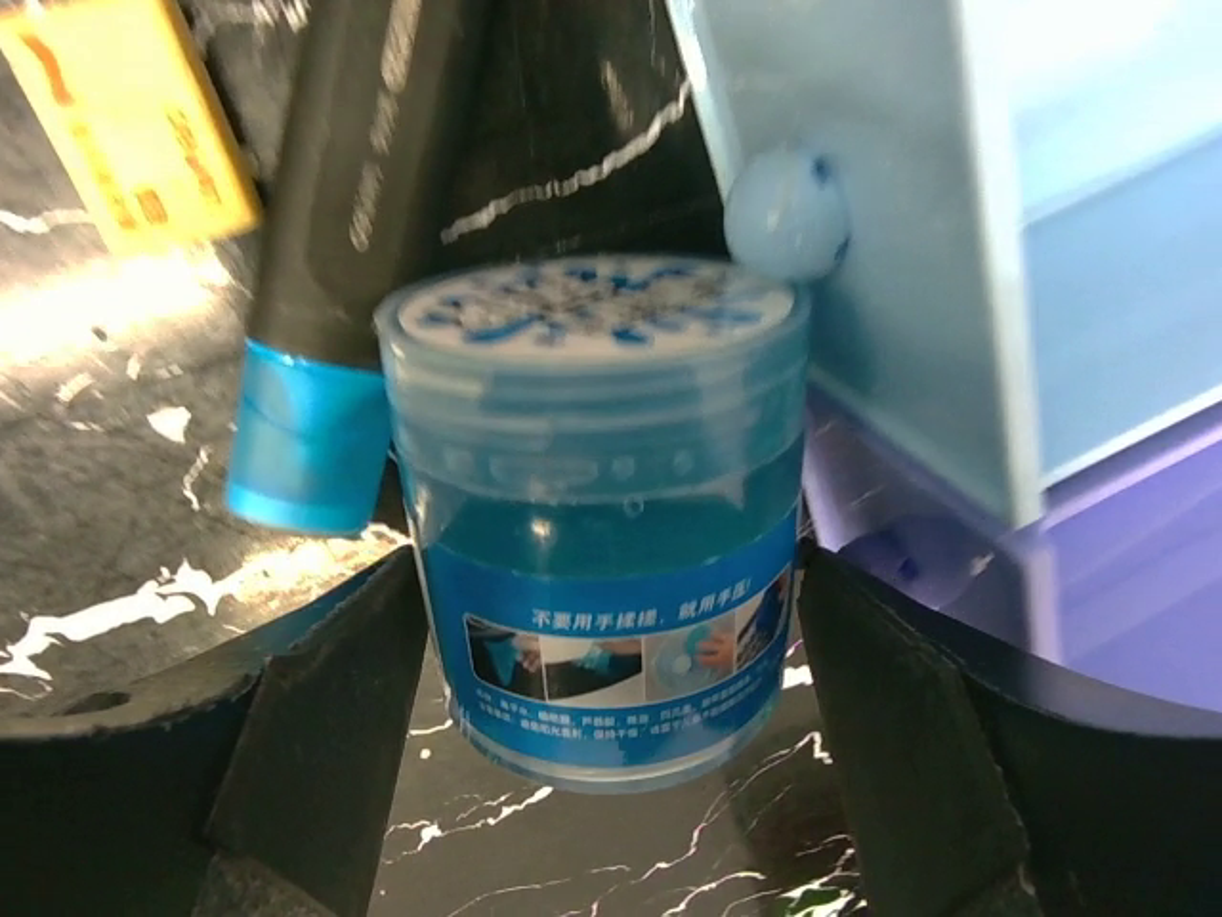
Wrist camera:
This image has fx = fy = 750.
the round blue jar at x=592, y=554_width (centimeters): 6.0
the round blue jar at x=592, y=554 size along longest axis (centimeters): 8.8
est. distance the blue bin at x=917, y=230 to the round blue jar at x=592, y=554 (centimeters): 5.6
